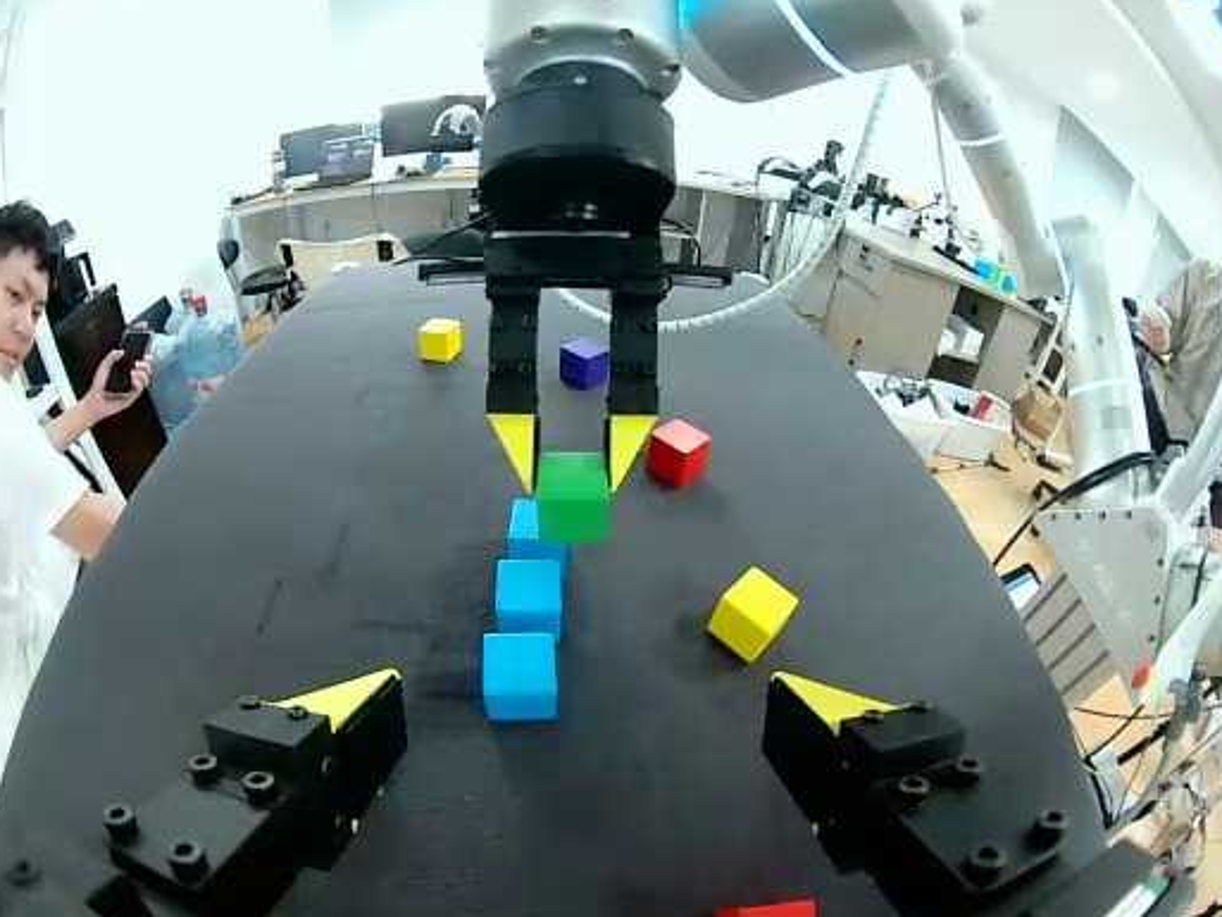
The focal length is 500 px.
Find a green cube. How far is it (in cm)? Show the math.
Pixel: (572, 479)
Opposite edges: (572, 453), (572, 541)
Span in the image = 541 - 453 = 88 px
Physical span ≈ 4.0 cm
Distance from the camera = focal length * physical span / span in the image = 500 * 4.0 / 88 = 22.7 cm
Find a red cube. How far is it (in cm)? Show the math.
Pixel: (680, 448)
Opposite edges: (663, 482), (691, 426)
Span in the image = sqrt((691 - 663)^2 + (482 - 426)^2) = 63 px
Physical span ≈ 4.2 cm
Distance from the camera = focal length * physical span / span in the image = 500 * 4.2 / 63 = 33.3 cm
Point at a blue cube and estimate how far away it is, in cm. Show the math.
Pixel: (520, 687)
Opposite edges: (482, 677), (556, 677)
Span in the image = 556 - 482 = 74 px
Physical span ≈ 3.1 cm
Distance from the camera = focal length * physical span / span in the image = 500 * 3.1 / 74 = 20.9 cm
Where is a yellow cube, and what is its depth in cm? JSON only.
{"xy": [746, 618], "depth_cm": 22.6}
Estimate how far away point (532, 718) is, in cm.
20.6
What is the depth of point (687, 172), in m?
2.335
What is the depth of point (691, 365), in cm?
47.4
